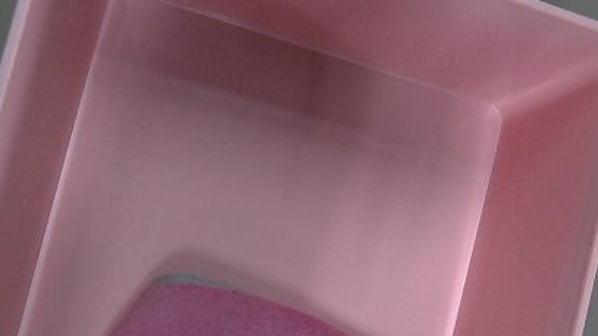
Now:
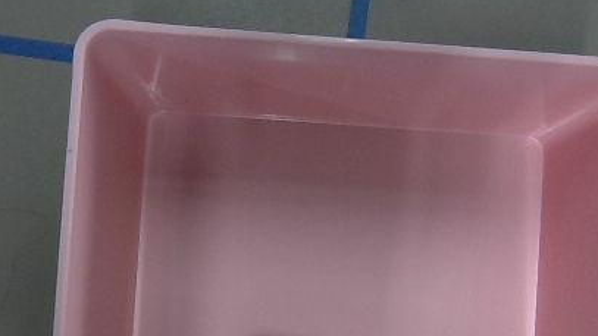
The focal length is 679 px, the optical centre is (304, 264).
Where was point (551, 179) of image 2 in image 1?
[505, 151]
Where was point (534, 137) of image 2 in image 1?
[496, 106]
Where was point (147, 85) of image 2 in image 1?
out of view
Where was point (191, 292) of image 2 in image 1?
[122, 191]
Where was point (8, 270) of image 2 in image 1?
out of view
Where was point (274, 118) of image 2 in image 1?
[244, 26]
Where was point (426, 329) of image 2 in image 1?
[358, 276]
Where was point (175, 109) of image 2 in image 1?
out of view
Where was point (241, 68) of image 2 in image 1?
out of view
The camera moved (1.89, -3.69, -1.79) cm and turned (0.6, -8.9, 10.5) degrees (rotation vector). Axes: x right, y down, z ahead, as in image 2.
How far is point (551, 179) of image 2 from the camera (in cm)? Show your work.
Same point in image 1: (505, 151)
Lens distortion: small
Corrected for the turn = (505, 151) rotated by (-0.6, 8.9, -10.5) degrees = (600, 105)
Shift in y = 105 - 179 = -74 px
Pixels from centre = 105 - 264 = -159 px
Depth = (focal length * move down - pixels from centre * move ahead) / shift = (679 * (-3.69) - (-159) * (-1.79)) / (-74) = (-2505.51 - 284.61) / (-74) = -2790.12 / (-74) = 37.7 cm
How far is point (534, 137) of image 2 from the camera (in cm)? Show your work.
Same point in image 1: (496, 106)
Lens distortion: small
Corrected for the turn = (496, 106) rotated by (-0.6, 8.9, -10.5) degrees = (581, 61)
Shift in y = 61 - 137 = -76 px
Pixels from centre = 61 - 264 = -203 px
Depth = (focal length * move down - pixels from centre * move ahead) / shift = (679 * (-3.69) - (-203) * (-1.79)) / (-76) = (-2505.51 - 363.37) / (-76) = -2868.88 / (-76) = 37.7 cm
